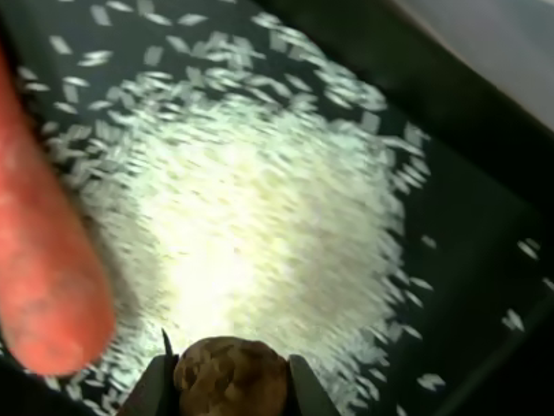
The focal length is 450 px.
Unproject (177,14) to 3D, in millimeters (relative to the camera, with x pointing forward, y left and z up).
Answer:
(142, 32, 62)

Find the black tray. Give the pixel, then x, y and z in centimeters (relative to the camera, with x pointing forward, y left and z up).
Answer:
(482, 290), at (16.8, -7.4, -3.0)

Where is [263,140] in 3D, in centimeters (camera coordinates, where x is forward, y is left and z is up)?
(15.1, 0.5, 2.3)

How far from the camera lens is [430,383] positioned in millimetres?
175

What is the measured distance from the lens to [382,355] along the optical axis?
17.1cm

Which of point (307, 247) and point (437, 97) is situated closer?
point (437, 97)

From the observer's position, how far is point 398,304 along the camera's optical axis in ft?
0.548

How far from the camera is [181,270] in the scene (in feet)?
0.521

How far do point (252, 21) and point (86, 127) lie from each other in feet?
0.215

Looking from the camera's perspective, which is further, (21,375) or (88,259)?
(21,375)

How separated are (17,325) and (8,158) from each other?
0.050 m

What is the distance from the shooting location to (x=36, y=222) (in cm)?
12.6

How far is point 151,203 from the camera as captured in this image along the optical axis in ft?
0.503

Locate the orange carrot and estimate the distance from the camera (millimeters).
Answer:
(8, 181), 125 millimeters

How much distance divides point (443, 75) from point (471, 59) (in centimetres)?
3.1

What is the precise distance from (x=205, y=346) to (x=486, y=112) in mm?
98

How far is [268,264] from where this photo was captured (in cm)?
16.0

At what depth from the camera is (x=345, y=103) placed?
0.495 ft
